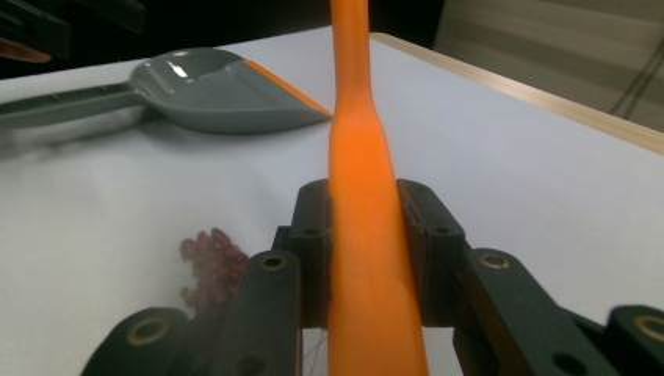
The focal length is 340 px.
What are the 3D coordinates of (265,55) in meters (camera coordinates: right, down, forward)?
(-0.088, -0.175, 0.452)

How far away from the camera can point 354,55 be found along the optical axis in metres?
0.11

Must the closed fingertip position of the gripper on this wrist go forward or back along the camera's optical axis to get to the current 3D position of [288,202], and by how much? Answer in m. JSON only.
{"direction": "forward", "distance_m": 0.115}

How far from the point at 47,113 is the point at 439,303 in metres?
0.30

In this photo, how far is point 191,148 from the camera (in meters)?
0.28

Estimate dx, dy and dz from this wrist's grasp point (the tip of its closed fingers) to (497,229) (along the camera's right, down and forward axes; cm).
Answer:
(9.5, 2.0, 10.0)

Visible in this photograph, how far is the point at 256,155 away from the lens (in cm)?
27.0

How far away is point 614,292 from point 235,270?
0.660ft

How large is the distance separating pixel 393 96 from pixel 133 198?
262mm

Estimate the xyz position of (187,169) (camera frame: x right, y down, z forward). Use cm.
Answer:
(-10.8, -1.3, 25.4)

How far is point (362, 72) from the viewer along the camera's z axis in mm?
114

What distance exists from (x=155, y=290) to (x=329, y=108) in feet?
0.74

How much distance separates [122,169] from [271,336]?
0.825ft

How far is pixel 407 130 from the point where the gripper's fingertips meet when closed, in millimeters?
210

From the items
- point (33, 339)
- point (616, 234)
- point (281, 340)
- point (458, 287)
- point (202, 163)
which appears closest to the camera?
point (281, 340)

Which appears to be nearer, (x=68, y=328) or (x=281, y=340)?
(x=281, y=340)

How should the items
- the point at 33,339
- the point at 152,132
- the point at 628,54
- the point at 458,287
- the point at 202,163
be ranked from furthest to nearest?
the point at 628,54 → the point at 152,132 → the point at 202,163 → the point at 33,339 → the point at 458,287

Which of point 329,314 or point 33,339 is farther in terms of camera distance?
point 33,339

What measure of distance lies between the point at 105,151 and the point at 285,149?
0.14 m

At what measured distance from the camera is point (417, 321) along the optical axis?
73 mm

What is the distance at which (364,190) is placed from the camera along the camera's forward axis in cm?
9.1

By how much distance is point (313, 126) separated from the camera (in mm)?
308

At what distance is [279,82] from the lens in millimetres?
372

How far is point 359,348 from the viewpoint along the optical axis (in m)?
0.07

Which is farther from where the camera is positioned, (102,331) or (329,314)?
(102,331)

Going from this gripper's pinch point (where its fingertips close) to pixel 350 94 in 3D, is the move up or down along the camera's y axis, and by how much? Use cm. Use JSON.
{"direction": "up", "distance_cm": 3.7}

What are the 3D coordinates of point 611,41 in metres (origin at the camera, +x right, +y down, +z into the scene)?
(0.881, -0.458, 1.063)
